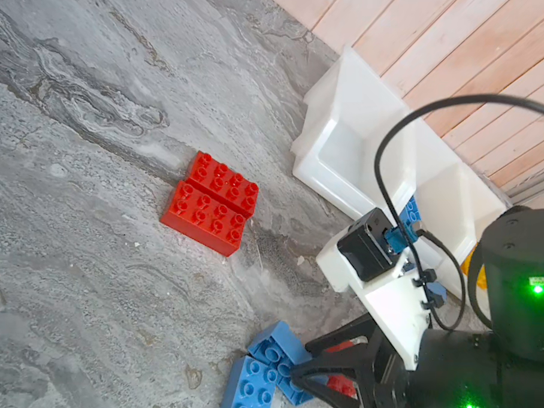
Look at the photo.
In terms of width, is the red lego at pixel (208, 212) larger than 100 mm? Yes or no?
no

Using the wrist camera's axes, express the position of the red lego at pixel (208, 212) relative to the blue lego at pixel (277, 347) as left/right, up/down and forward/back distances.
left: 59 mm, then up: 102 mm, then forward: 13 mm

